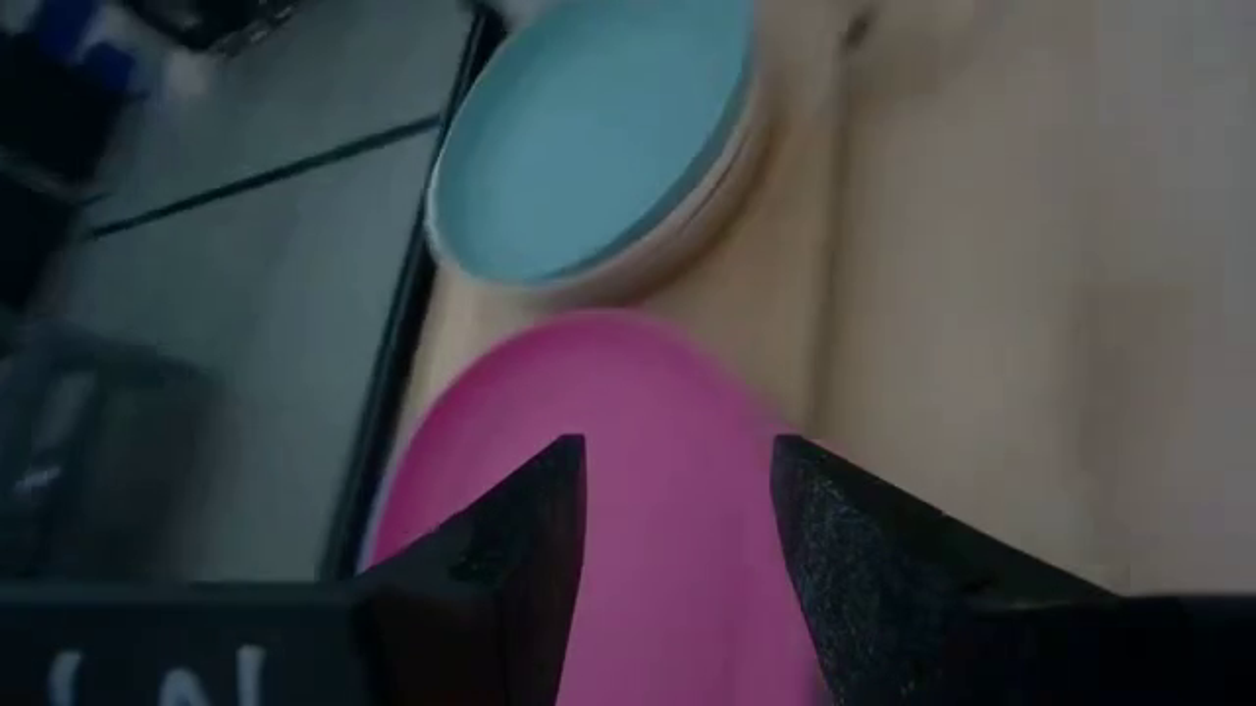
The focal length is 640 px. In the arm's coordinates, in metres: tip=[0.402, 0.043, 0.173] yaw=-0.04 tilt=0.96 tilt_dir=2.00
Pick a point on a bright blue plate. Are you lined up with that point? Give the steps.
Bright blue plate: at (599, 114)
Going straight down, the gripper lands at: (908, 584)
Gap right in the image: about -0.085 m
Gap up in the image: about 0.216 m
Image right, in the arm's axes = (cos(yaw), sin(yaw)) = (cos(-0.04), sin(-0.04)) = (0.999, -0.040)
Image up, in the arm's axes = (-sin(yaw), cos(yaw)) = (0.040, 0.999)
Move = gap right * image right + gap up * image up = -0.085 * (0.999, -0.040) + 0.216 * (0.040, 0.999) = (-0.076, 0.219) m
Goal = tip + move = (0.402, 0.043) + (-0.076, 0.219) = (0.326, 0.262) m
Length of the move = sqrt((-0.076)^2 + 0.219^2) = 0.232 m
Lined up (within 0.02 m)? 0.232 >= 0.02, so no
